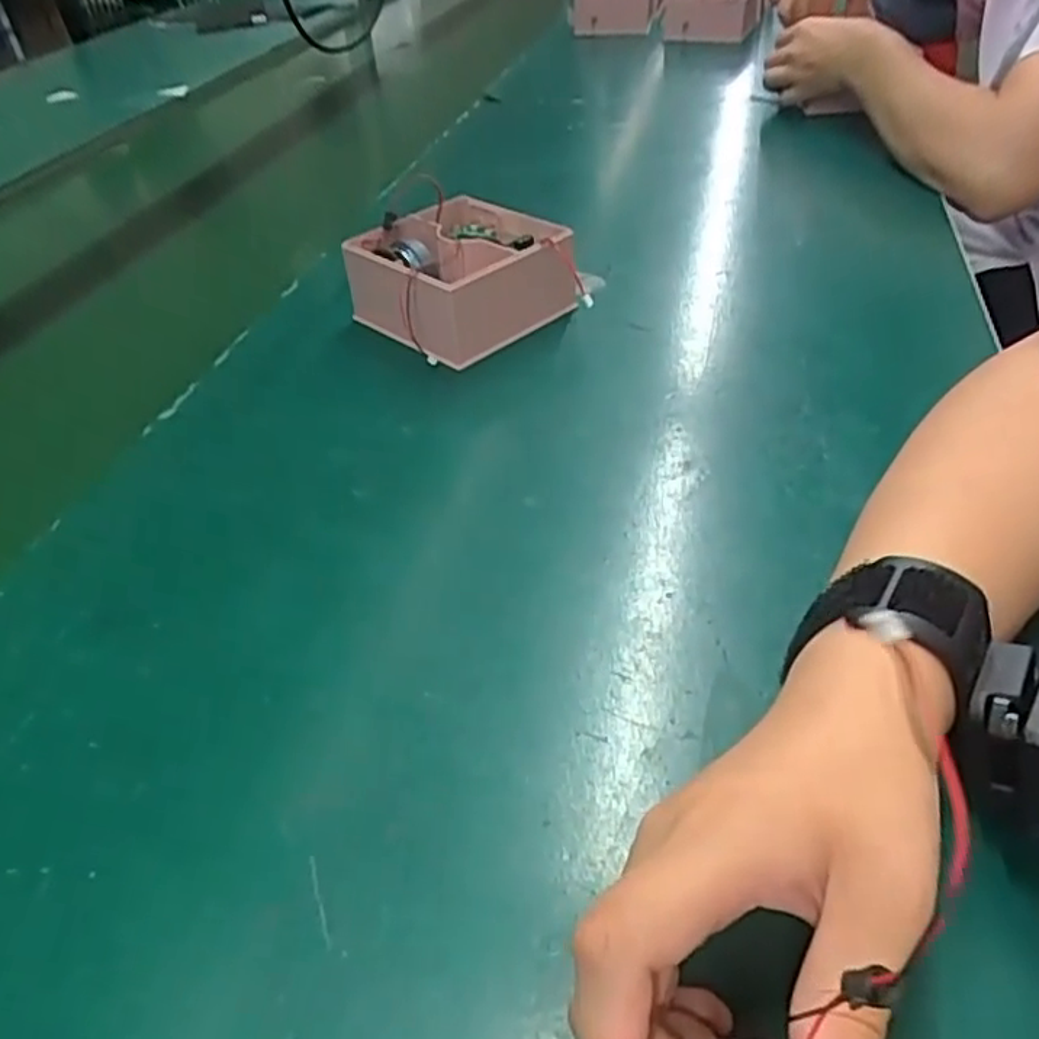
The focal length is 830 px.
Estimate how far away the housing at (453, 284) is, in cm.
51.0
